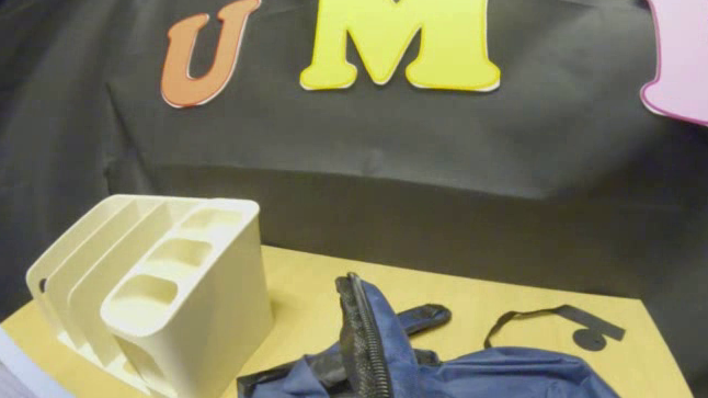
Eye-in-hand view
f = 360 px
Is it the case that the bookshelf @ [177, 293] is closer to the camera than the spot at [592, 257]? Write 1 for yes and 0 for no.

1

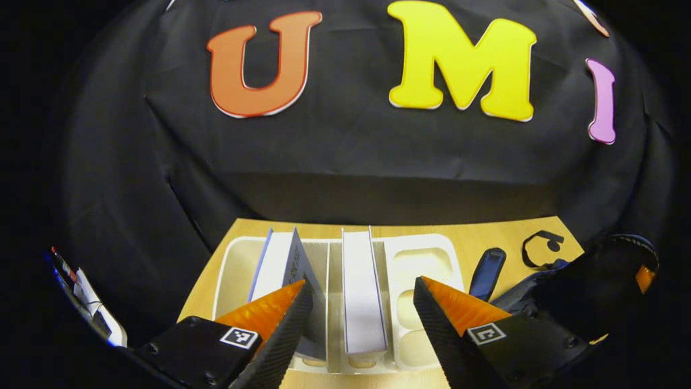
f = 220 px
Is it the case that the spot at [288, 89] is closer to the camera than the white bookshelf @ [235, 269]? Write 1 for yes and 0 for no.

0

